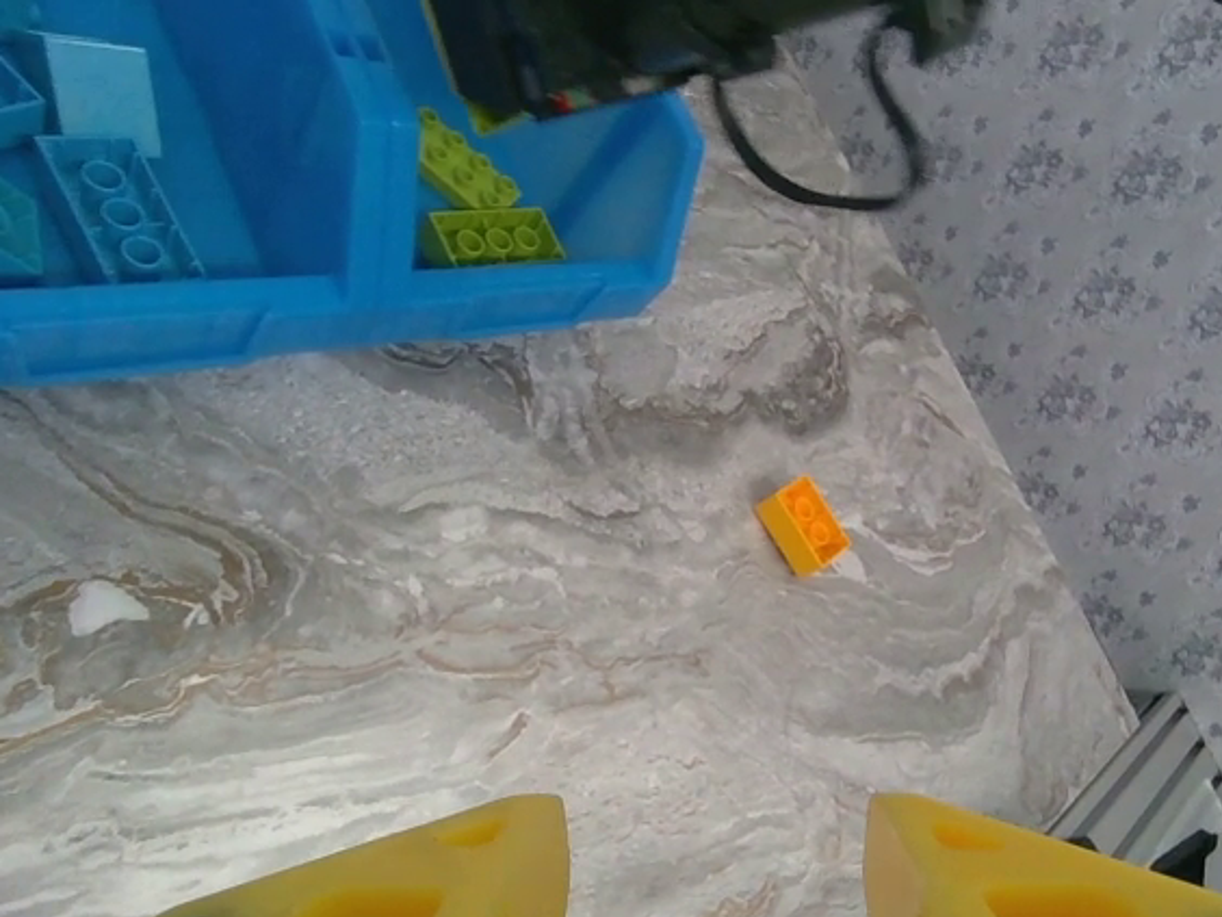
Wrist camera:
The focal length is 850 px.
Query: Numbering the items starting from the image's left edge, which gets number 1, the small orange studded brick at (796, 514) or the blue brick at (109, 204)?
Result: the blue brick
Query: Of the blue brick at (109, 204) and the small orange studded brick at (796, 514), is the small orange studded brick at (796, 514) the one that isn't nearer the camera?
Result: yes
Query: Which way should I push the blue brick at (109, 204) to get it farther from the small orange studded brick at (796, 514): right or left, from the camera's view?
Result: left
